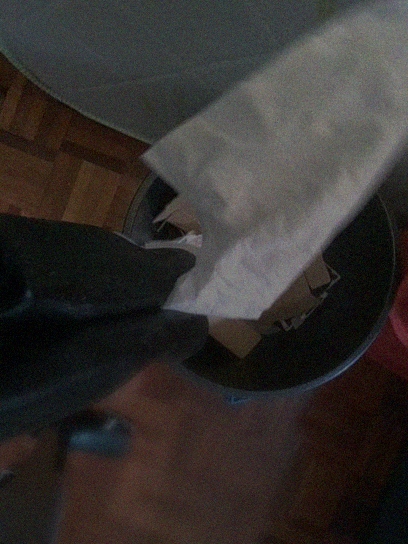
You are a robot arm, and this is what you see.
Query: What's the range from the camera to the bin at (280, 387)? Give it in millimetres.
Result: 386 millimeters.
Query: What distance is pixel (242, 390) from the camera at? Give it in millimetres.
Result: 376 millimeters.
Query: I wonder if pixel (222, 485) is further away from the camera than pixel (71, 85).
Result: Yes.
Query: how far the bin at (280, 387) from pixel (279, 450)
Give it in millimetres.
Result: 387 millimeters.
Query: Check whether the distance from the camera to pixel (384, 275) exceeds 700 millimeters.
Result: No.
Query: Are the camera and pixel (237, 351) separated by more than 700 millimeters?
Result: No.
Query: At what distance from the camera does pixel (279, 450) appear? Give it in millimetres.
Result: 692 millimeters.
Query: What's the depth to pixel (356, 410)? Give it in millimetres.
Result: 707 millimeters.
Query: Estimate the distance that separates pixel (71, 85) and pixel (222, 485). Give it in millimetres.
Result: 769 millimeters.
